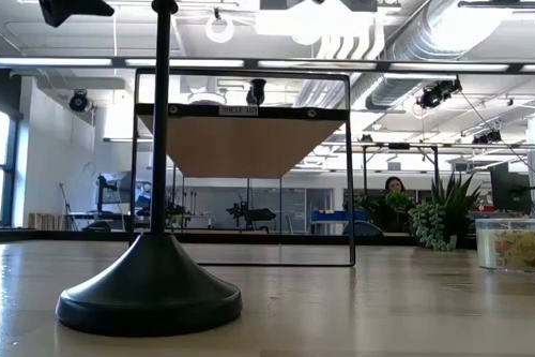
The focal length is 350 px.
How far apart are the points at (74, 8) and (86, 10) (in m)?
0.015
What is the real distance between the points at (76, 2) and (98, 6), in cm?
2.8
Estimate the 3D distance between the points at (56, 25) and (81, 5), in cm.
6.2
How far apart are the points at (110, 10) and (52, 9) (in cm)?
8.1
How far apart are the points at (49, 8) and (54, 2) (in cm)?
1.8
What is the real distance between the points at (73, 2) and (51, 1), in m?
0.027
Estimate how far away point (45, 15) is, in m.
0.465
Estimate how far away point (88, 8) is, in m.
0.440
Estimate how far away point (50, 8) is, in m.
0.453
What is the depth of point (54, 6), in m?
0.444
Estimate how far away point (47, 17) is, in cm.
46.6
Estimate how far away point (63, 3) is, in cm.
43.9
